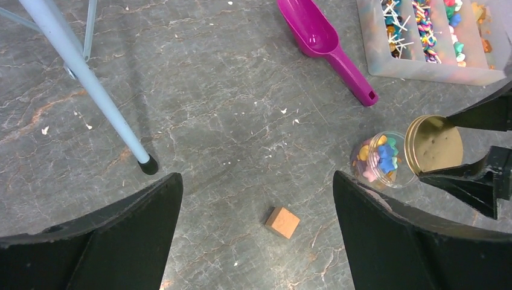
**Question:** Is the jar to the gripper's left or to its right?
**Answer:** right

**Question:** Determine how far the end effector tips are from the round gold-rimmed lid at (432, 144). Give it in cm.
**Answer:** 27.1 centimeters

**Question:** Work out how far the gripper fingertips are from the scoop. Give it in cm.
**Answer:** 35.6 centimeters

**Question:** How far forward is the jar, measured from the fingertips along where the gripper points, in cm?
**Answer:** 13.0 centimeters

